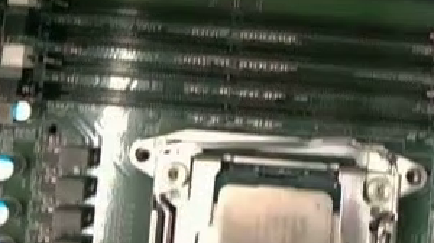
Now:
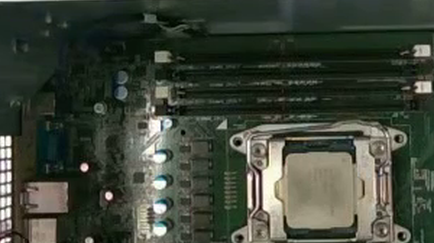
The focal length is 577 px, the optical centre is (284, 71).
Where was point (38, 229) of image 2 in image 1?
out of view
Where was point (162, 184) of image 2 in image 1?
[2, 215]
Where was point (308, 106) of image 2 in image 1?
[269, 107]
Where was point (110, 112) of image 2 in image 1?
out of view
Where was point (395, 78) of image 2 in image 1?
[418, 76]
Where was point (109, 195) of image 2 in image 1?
out of view
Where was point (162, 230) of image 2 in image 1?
out of view
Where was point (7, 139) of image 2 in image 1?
out of view
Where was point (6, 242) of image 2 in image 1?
out of view
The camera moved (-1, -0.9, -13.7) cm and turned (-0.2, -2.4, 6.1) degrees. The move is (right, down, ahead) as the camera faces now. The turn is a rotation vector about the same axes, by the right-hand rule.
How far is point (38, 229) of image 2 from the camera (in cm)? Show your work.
In image 1: out of view, so can't triangulate
Depth ≈ 30.7 cm
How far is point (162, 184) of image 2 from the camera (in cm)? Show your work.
In image 1: (2, 215)
Lens distortion: small
Corrected for the turn = (2, 215) rotated by (0.2, 2.4, -6.1) degrees = (48, 238)
Parallax in x = 48 − 162 = -114 px
Pixels from centre = 48 − 284 = -236 px
Depth = (focal length × move right − pixels from centre × move ahead) ÷ parallax = (577 × (-1) − (-236) × (-13.7)) ÷ (-114) = (-577 − 3233.2) ÷ (-114) = -3810.2 ÷ (-114) = 33.4 cm
